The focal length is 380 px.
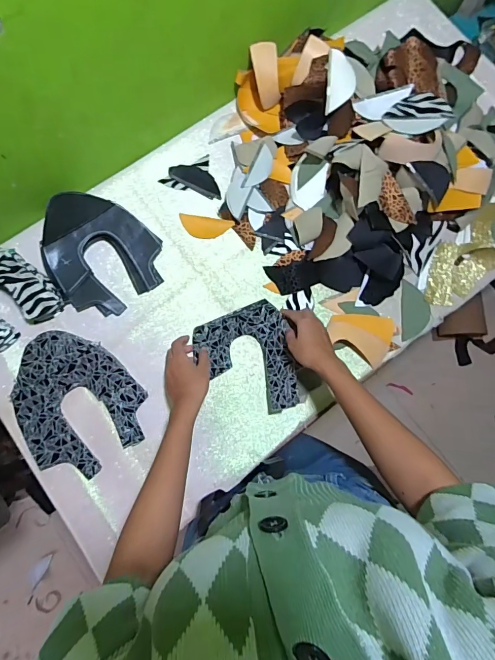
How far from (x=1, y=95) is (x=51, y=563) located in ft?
4.437

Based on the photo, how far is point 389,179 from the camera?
0.688 meters

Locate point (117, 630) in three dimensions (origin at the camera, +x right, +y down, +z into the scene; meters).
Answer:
(-0.100, 0.229, 0.304)

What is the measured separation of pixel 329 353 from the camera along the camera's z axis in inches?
23.18

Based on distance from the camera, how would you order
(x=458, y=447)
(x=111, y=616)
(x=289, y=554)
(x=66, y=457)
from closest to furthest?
1. (x=289, y=554)
2. (x=111, y=616)
3. (x=66, y=457)
4. (x=458, y=447)

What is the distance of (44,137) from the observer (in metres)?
0.565

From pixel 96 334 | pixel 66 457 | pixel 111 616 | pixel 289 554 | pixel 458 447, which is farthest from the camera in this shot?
pixel 458 447

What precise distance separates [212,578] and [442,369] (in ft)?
4.612

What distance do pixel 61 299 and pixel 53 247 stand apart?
0.092 meters

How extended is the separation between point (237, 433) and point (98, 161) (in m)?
0.549

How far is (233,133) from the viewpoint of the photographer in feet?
2.498

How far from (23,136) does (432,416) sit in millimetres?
1479

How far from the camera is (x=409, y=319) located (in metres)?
0.722

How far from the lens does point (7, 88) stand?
1.532ft

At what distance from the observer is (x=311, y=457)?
658 millimetres

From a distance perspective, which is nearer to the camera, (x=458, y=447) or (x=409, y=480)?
(x=409, y=480)

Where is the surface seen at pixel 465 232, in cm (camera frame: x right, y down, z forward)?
(42.2, -19.1, 74.9)

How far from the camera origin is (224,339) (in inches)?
27.23

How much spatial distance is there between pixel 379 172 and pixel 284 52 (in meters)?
0.323

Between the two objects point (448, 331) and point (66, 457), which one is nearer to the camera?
point (66, 457)

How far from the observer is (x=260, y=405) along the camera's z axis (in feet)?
2.238

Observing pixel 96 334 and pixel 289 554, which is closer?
pixel 289 554

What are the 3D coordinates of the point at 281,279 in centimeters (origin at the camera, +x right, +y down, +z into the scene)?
(6.2, -9.5, 71.2)
